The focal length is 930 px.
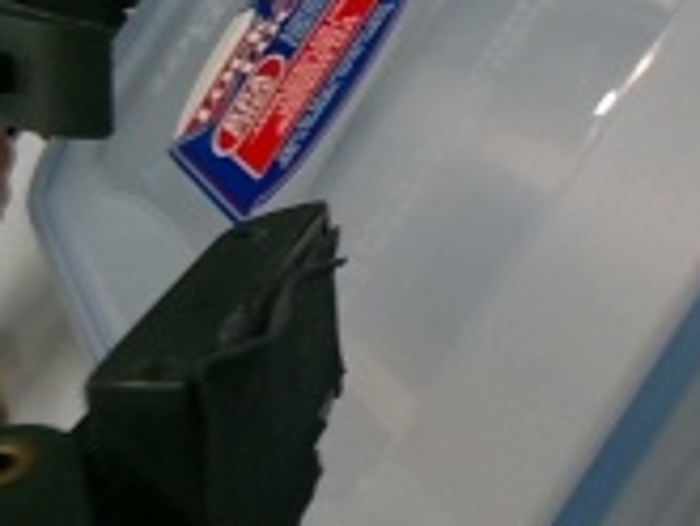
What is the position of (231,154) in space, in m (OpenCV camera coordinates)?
(-0.022, -0.021, 0.189)

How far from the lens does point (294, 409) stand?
0.279ft

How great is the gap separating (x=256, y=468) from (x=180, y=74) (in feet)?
0.50

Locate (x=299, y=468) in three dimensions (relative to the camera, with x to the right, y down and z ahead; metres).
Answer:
(-0.004, 0.018, 0.086)

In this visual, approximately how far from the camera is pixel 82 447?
0.235ft

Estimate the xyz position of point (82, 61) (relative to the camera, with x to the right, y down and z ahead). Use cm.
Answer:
(-5.3, -4.2, 20.4)

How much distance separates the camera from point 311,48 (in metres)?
0.18

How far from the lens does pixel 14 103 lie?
8.33 inches

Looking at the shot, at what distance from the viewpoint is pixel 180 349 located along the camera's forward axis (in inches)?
2.87

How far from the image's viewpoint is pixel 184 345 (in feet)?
0.24

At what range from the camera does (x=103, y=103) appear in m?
0.21

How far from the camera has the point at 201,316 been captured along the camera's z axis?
77mm

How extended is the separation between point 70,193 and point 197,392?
0.570 ft

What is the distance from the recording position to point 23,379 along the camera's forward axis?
0.40m
